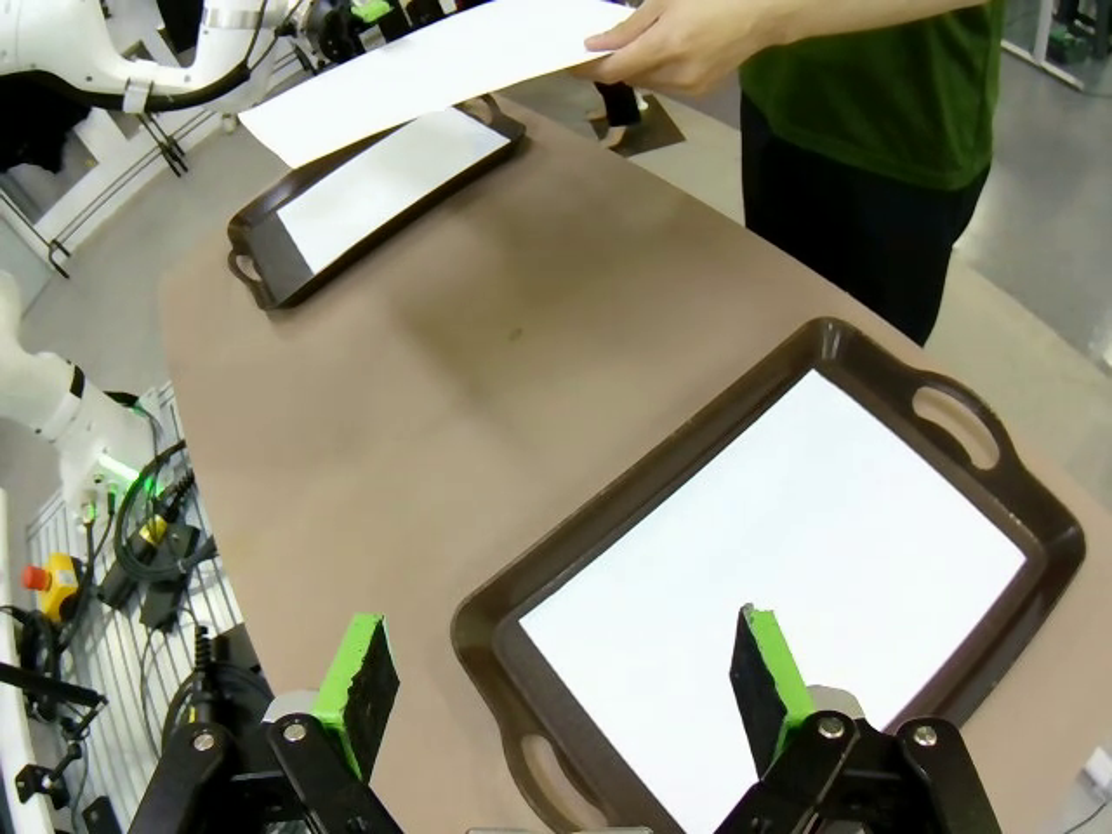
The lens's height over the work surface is 42.3 cm.
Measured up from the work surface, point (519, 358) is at 0.0 cm.
